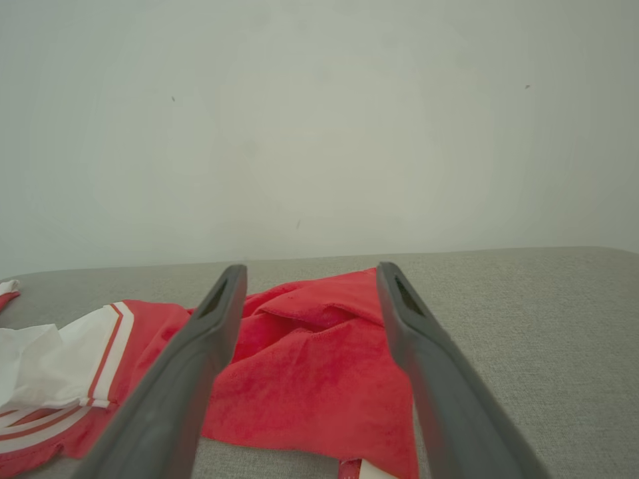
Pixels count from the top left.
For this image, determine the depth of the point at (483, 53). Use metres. 0.497
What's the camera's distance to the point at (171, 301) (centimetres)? 39.3
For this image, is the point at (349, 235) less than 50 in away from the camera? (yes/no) yes
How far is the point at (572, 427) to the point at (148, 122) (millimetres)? 716
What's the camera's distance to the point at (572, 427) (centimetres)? 19.3
